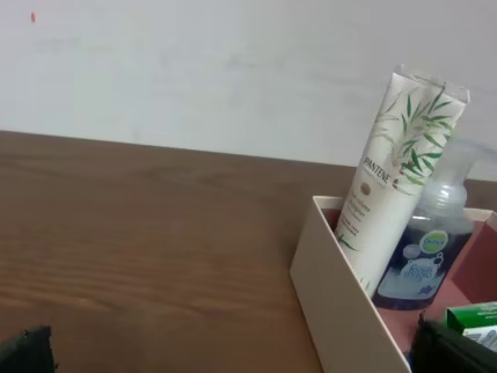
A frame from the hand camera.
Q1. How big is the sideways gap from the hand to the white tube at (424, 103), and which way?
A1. 13.1 centimetres right, roughly.

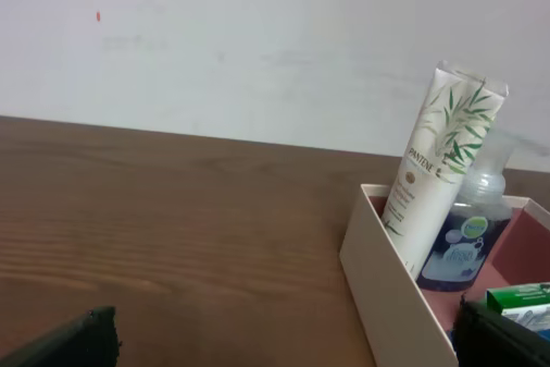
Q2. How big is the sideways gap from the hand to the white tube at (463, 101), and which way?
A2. 13.0 centimetres right, roughly.

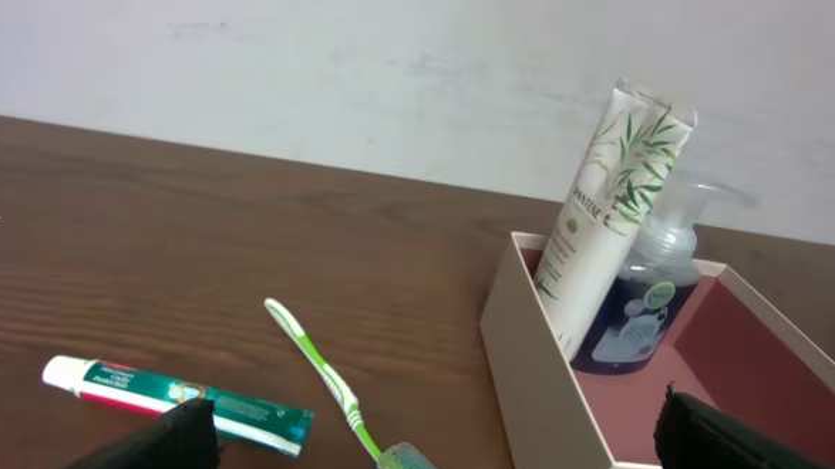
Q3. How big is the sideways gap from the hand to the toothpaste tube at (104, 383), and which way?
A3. 17.7 centimetres left, roughly.

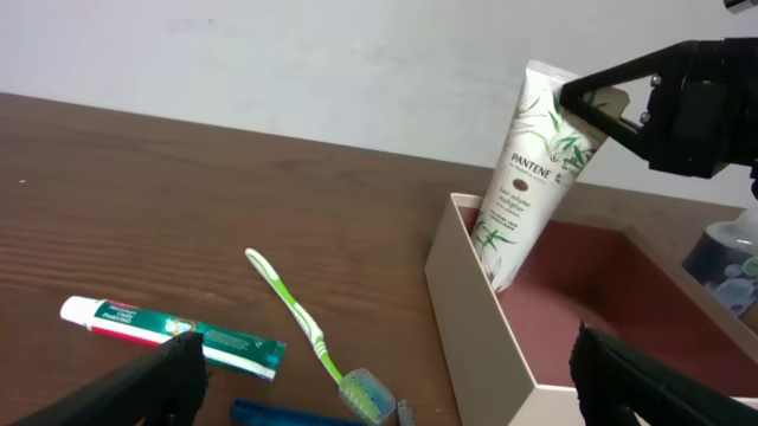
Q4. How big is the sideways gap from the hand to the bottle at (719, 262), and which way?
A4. 33.8 centimetres right, roughly.

